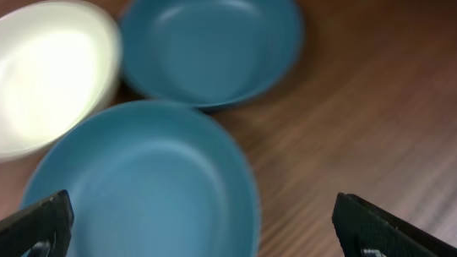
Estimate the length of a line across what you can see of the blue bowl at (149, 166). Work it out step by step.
Actual size ~ 19.9 cm
Edges: (31, 178), (252, 178)
Size in the image = 252 - 31 = 221 px
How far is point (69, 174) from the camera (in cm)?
27.3
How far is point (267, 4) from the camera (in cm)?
34.3
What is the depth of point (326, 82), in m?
0.308
